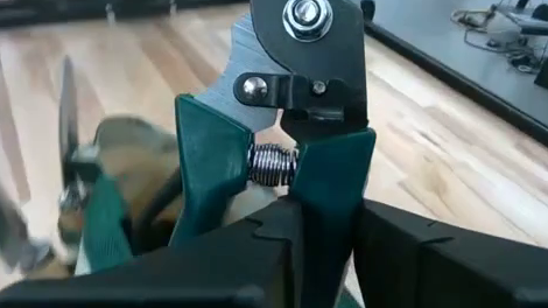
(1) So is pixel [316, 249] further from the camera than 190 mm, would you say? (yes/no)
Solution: No
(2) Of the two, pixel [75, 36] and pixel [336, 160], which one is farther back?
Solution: pixel [75, 36]
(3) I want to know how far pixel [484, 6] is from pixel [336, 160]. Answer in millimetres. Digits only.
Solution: 4405
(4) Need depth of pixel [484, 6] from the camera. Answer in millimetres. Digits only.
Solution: 3670
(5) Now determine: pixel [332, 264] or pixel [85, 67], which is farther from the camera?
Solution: pixel [85, 67]
